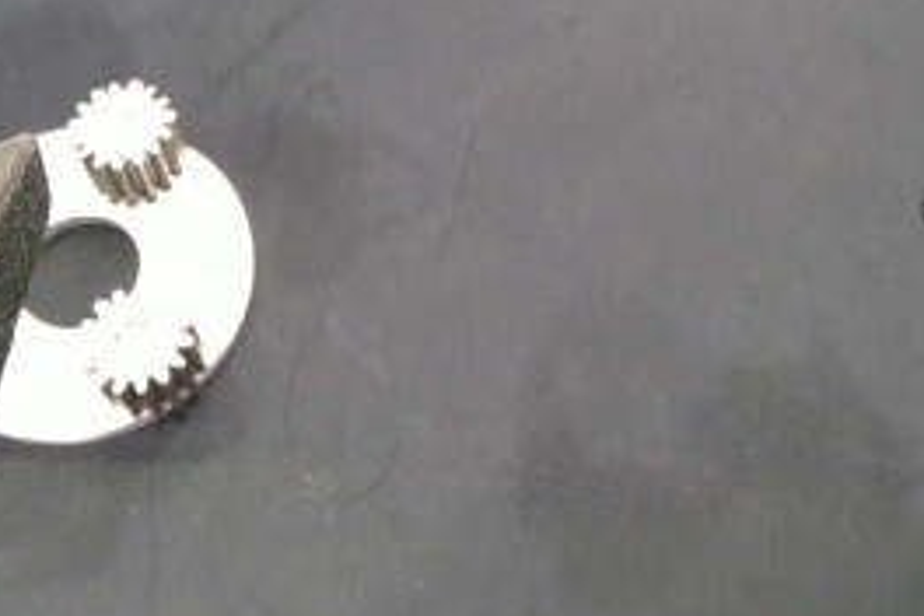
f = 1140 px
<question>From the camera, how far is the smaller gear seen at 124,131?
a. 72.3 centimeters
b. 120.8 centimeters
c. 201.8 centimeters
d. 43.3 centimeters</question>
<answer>d. 43.3 centimeters</answer>
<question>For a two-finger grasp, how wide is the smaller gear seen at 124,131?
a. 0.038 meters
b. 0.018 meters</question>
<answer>a. 0.038 meters</answer>
